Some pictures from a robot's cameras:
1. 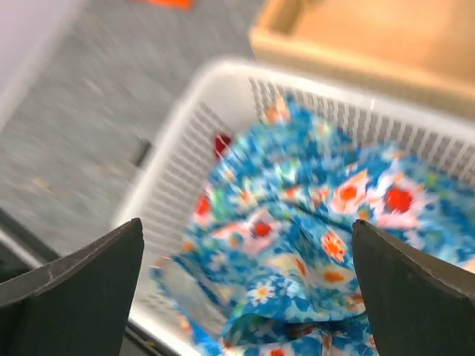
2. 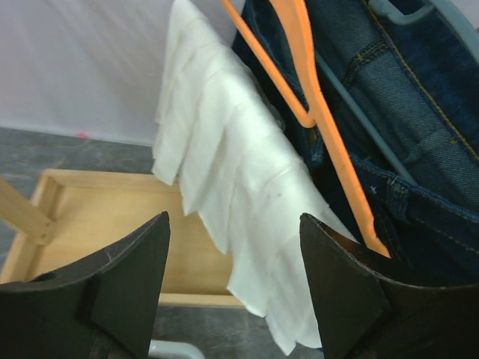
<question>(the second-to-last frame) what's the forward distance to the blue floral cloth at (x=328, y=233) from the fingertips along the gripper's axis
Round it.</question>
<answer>roughly 8 cm</answer>
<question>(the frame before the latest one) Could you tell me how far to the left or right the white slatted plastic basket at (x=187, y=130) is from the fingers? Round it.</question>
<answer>6 cm left</answer>
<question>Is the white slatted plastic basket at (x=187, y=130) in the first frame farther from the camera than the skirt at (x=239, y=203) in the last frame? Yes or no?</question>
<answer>yes</answer>
